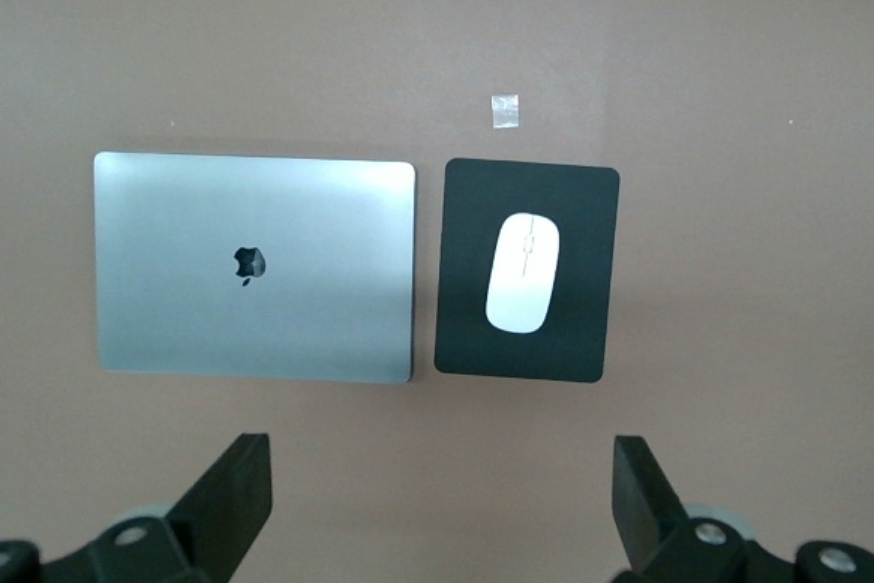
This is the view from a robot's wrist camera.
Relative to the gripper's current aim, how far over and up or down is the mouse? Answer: Move 0.054 metres right and 0.013 metres up to align with the mouse.
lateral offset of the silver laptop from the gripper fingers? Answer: 0.215 metres left, more or less.
